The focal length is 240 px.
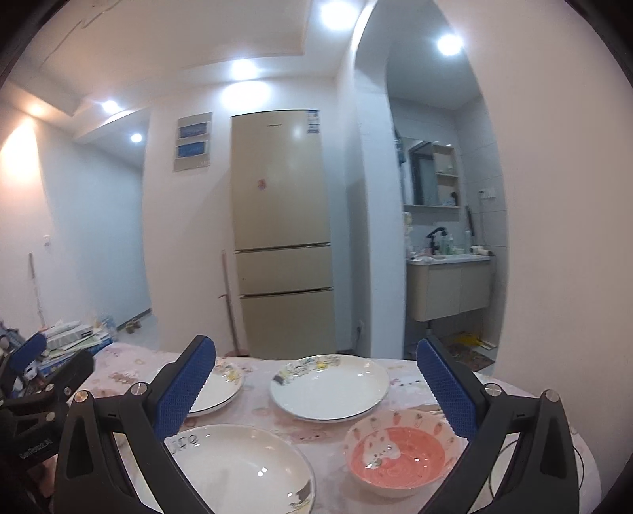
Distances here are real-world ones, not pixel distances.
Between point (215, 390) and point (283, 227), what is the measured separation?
98.4 cm

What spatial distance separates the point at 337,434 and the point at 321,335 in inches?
42.41

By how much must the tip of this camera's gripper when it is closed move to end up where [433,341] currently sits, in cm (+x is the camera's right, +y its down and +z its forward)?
(5.0, -0.4, -3.6)

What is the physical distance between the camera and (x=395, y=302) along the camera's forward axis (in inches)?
57.47

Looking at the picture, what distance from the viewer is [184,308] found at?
5.517 ft

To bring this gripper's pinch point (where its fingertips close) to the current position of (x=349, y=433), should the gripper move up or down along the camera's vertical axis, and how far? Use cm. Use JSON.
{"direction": "down", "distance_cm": 14.0}

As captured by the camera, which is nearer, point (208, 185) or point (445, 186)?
point (208, 185)

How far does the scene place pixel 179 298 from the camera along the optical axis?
1.670 meters

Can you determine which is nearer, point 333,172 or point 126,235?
point 333,172

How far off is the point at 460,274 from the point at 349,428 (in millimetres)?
1559

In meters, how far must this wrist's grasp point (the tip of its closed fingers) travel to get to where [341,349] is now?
1.883

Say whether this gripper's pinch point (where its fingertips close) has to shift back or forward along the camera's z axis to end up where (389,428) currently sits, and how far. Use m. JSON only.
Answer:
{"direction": "forward", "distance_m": 0.109}

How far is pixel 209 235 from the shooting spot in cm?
165.7

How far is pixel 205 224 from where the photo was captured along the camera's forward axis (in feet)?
5.407

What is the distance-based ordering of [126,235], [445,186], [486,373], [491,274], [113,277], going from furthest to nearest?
[126,235], [113,277], [445,186], [491,274], [486,373]

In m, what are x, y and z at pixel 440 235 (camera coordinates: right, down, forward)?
(1.017, -0.259, 1.804)

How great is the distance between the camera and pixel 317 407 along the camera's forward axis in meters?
0.338

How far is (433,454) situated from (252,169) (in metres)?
1.347

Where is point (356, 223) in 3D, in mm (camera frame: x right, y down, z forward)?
(272, -292, 1618)

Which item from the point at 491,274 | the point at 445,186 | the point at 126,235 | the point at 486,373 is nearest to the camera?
the point at 486,373

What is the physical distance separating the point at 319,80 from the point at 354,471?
231.2cm

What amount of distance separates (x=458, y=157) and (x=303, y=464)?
8.186ft

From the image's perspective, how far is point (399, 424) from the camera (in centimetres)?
23.7

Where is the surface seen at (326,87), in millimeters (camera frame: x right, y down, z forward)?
(90, -1515, 1652)

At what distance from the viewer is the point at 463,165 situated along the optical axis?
1861mm

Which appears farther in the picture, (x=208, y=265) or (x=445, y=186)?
(x=445, y=186)

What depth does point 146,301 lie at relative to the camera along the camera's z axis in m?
3.160
